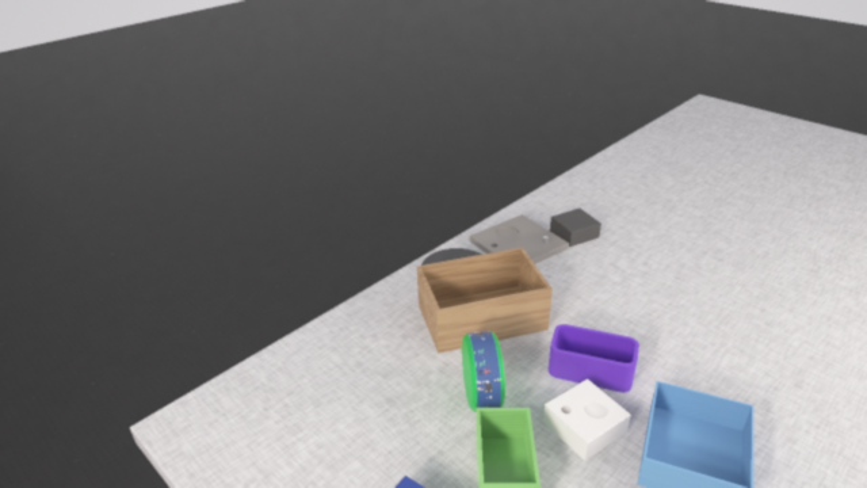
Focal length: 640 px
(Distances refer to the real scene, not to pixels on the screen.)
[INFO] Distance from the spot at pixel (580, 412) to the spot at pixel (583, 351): 12 cm
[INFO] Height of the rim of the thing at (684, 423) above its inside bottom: 4 cm
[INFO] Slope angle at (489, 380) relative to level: 58 deg
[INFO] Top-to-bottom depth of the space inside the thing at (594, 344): 4 cm
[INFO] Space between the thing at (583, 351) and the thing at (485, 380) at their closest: 7 cm
